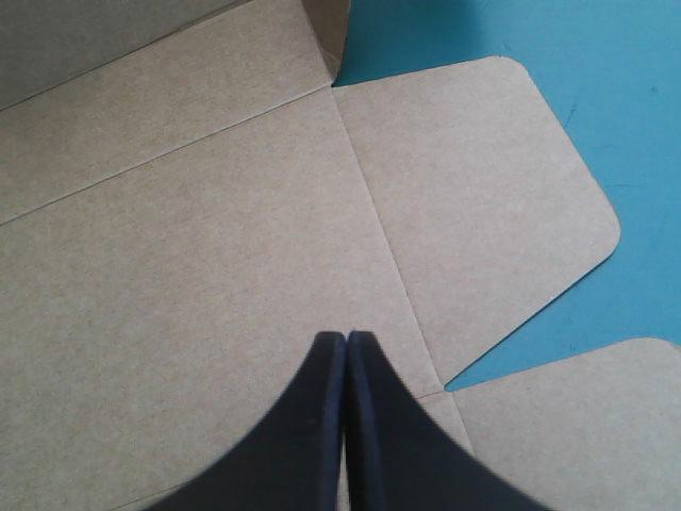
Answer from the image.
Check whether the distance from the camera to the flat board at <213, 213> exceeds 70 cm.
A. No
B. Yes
A. No
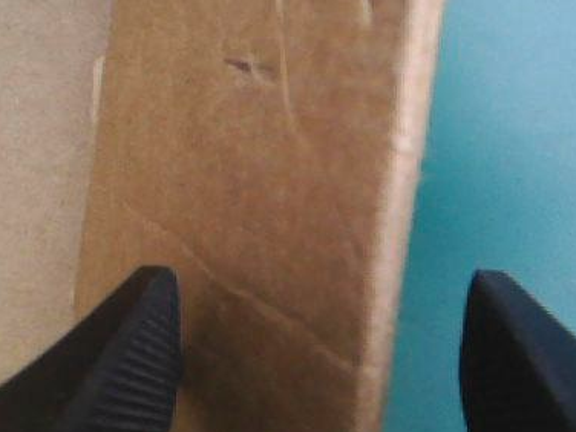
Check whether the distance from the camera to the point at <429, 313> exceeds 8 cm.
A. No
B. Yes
B. Yes
